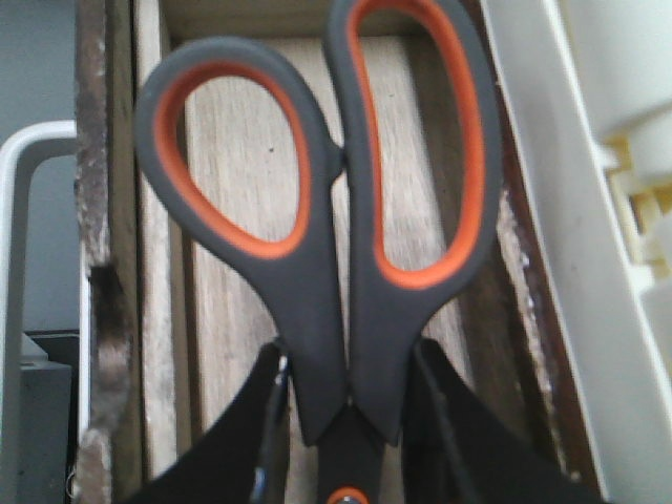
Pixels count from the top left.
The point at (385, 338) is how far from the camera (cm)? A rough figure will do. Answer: ~10 centimeters.
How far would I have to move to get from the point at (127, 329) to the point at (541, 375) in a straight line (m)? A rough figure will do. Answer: ~0.12 meters.
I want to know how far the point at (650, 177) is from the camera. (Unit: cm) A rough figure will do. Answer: ~12 centimeters.
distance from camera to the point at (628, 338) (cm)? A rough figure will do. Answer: ~13 centimeters.
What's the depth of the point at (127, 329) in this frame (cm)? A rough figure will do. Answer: ~14 centimeters.
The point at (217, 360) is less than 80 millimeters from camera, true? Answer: Nope.
